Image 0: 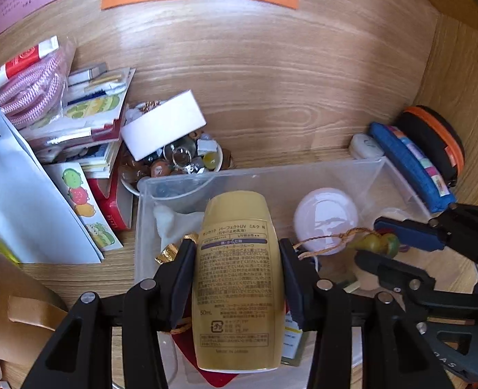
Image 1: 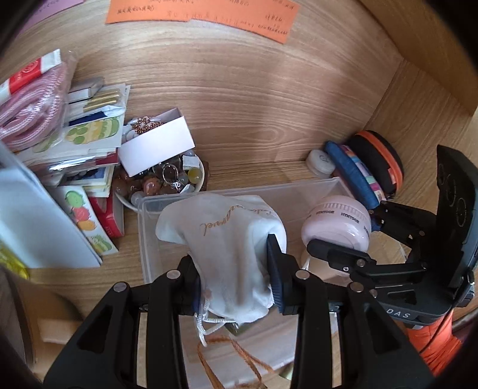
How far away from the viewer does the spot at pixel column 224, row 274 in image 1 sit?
~9.0 cm
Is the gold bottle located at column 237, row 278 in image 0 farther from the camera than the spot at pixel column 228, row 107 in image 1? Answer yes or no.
no
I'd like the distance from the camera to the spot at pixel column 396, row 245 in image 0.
~11.7 cm
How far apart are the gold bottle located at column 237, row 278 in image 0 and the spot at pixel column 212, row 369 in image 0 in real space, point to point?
~4.6 cm
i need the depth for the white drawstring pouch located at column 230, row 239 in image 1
~10.1 cm
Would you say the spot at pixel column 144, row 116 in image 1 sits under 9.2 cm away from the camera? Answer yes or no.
no
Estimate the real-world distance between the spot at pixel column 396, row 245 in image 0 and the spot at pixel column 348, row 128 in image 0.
~26.3 cm
